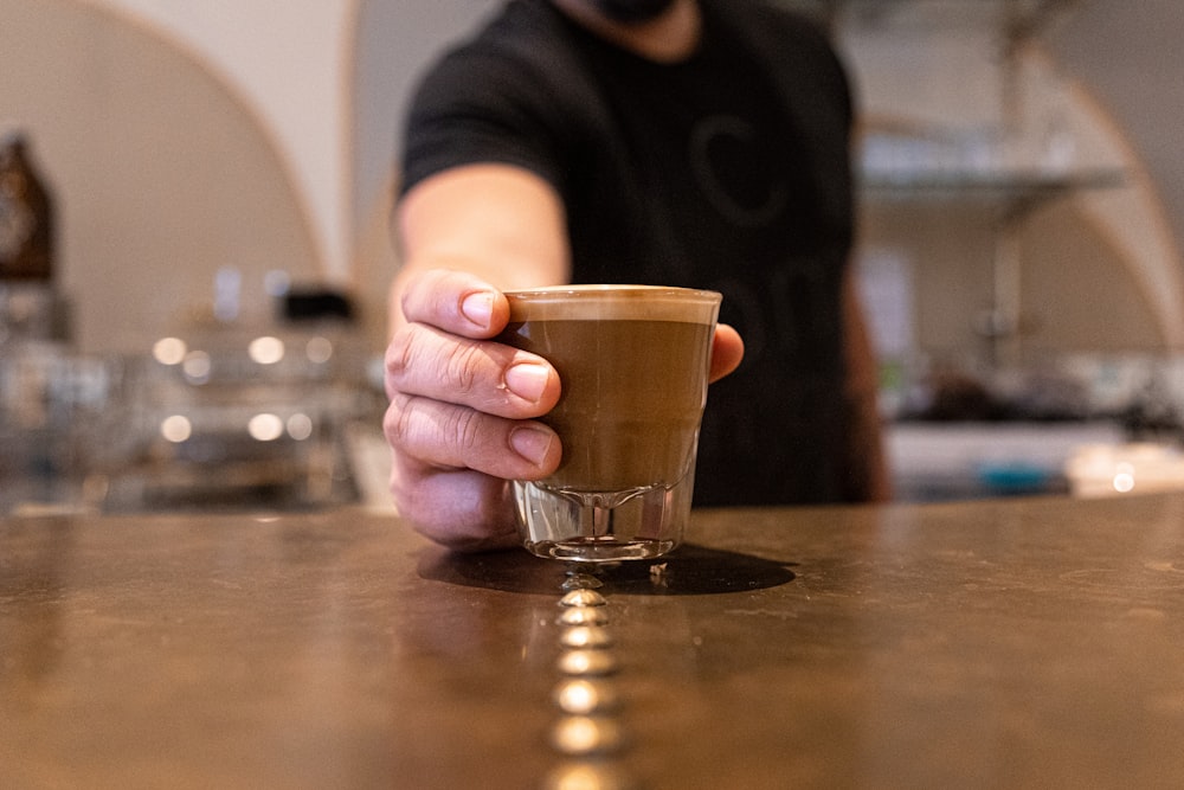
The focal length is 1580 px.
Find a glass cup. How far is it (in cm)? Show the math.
Pixel: (616, 416)
Opposite edges: (604, 560), (628, 286)
Size in the image = sqrt((628 - 604)^2 + (560 - 286)^2) = 275 px
Real size: about 9.0 cm
Depth = focal length * real size / size in the image = 1580 * 9.0 / 275 = 51.7 cm
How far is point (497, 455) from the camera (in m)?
0.525
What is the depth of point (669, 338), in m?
0.508
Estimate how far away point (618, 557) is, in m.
0.520
